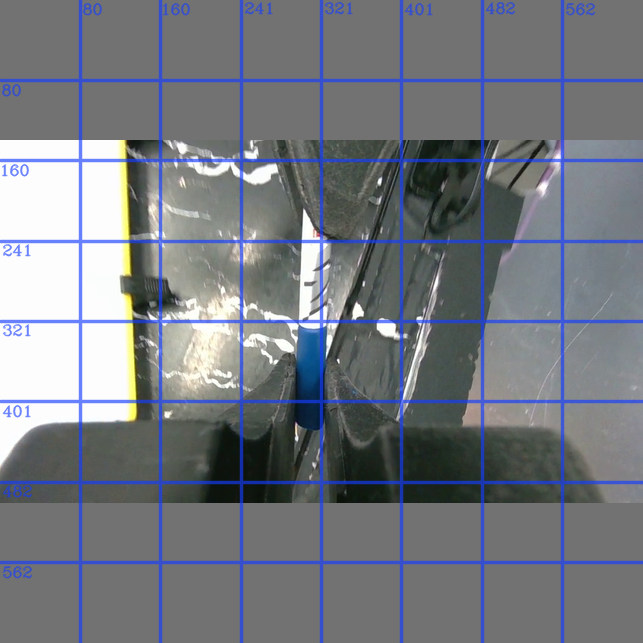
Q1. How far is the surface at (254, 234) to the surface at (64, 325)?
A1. The 3D distance between the surface at (254, 234) and the surface at (64, 325) comes to 15.7 cm.

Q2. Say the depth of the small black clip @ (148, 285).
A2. From where the picture was taken, the small black clip @ (148, 285) is about 22.4 cm away.

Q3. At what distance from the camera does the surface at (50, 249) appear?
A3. The z-distance from the camera to the surface at (50, 249) is 24.2 cm.

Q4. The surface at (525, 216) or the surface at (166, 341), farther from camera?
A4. Of the two, the surface at (525, 216) and the surface at (166, 341), the farther is the surface at (525, 216).

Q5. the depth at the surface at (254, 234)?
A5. From the viewpoint of this photo, the surface at (254, 234) is 27.3 cm away.

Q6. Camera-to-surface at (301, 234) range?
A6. From the viewpoint of this photo, the surface at (301, 234) is 27.9 cm away.

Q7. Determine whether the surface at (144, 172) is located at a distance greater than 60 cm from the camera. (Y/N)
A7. N

